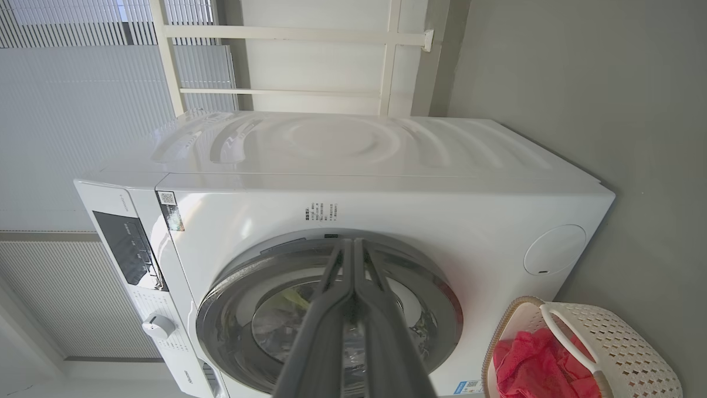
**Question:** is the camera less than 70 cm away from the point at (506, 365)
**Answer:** Yes

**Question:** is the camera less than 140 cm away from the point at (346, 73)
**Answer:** Yes

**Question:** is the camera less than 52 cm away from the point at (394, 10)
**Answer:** No

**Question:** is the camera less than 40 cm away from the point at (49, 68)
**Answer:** No

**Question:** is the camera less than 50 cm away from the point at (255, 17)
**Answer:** No

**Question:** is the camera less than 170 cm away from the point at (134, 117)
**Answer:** Yes

